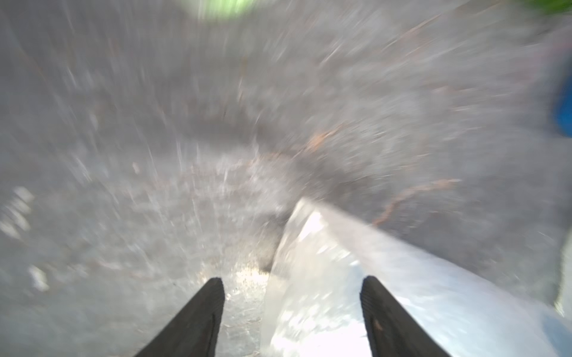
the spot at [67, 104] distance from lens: 16.7 centimeters.
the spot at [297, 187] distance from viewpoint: 20.8 centimeters.
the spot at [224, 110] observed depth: 18.9 centimeters.
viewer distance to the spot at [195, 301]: 7.6 centimeters.
